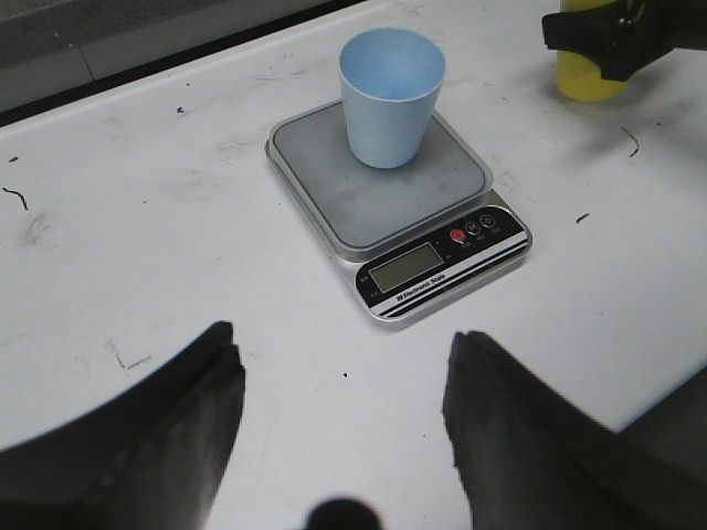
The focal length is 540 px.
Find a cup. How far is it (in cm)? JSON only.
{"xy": [391, 66], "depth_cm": 41.2}
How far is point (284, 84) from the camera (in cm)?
53.7
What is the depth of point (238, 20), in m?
0.55
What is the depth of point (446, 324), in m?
0.40
